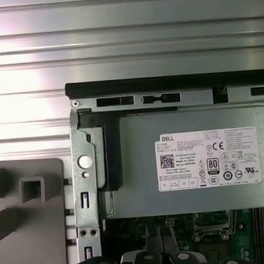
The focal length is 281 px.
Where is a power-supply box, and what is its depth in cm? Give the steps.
Pixel: (197, 164)
Edge pixels: (187, 108), (195, 212)
Size in the image = sqrt((195 - 187)^2 + (212 - 108)^2) = 104 px
Physical size ≈ 7.8 cm
Distance from the camera = focal length * physical size / size in the image = 281 * 7.8 / 104 = 21.1 cm
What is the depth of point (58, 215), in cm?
36.2
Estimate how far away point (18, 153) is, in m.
0.372
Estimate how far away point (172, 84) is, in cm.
20.1
